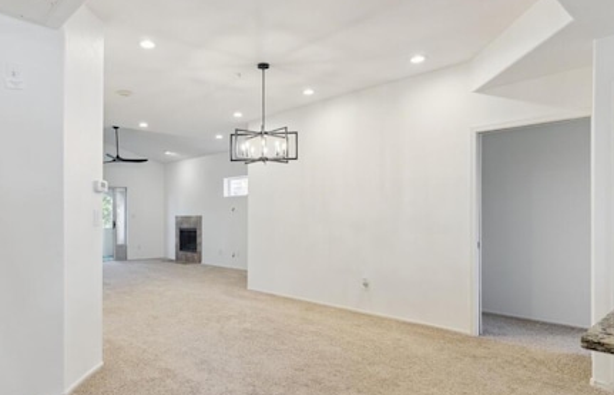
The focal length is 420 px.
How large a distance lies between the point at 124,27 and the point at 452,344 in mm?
3973

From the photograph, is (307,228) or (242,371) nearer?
(242,371)

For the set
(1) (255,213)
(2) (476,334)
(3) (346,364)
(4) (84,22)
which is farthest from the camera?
(1) (255,213)

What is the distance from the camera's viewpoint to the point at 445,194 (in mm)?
4666

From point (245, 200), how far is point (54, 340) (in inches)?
281

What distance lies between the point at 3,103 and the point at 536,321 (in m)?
5.60

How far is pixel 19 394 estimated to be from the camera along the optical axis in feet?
7.44

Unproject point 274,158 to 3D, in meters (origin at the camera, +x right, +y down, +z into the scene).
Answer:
(-0.36, -0.40, 4.39)

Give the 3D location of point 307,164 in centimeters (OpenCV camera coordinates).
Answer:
(-3, -45, 595)

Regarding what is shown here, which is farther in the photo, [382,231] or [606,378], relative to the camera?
[382,231]

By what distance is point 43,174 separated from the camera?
7.84 ft

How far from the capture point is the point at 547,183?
5182 millimetres

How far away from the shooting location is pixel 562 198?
5094mm

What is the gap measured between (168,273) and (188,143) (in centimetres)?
296

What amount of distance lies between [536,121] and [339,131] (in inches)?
86.3

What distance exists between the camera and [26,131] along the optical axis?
2.33 m

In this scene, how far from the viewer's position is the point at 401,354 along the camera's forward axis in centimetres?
370

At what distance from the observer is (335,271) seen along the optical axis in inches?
219

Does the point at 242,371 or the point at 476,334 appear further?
the point at 476,334

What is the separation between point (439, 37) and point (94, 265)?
3364 millimetres

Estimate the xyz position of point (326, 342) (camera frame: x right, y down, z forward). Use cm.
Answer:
(17, 135, 393)

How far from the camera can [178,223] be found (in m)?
11.0

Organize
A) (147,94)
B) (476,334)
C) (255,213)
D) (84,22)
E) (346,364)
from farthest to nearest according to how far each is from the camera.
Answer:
(255,213)
(147,94)
(476,334)
(346,364)
(84,22)
